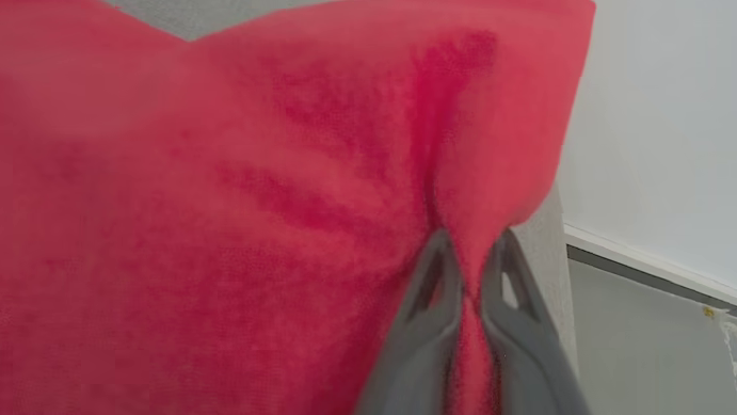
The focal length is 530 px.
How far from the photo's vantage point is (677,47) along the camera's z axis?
14.49 inches

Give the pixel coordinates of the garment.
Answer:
[128,230]

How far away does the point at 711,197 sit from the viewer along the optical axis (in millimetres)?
497

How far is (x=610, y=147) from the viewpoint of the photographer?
465 mm

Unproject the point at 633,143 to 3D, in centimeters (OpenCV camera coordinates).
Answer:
(24.7, -6.3, 45.6)

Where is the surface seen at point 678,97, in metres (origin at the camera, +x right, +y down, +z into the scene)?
(0.263, -0.097, 0.405)

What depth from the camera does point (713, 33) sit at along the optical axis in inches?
13.90

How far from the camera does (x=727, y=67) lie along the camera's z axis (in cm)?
37.2

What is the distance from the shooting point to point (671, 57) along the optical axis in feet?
1.24

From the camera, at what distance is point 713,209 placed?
0.51 metres

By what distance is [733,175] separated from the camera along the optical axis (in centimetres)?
46.6
